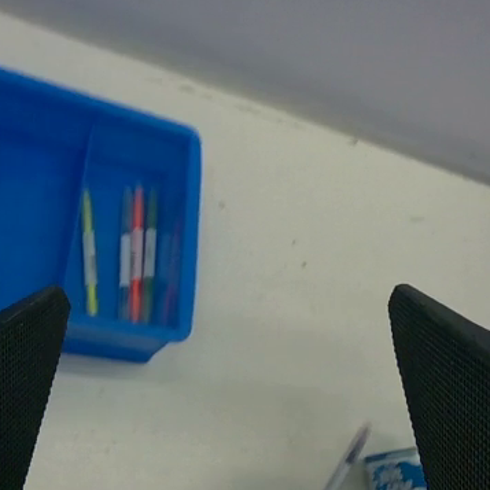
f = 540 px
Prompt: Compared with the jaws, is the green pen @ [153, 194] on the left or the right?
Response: Left

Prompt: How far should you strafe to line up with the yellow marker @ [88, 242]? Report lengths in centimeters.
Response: Left: 13.0 cm

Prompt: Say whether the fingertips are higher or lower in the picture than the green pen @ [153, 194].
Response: Lower

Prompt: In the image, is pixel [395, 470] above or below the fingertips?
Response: Below

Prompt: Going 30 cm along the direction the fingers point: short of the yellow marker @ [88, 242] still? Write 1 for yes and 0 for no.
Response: 0

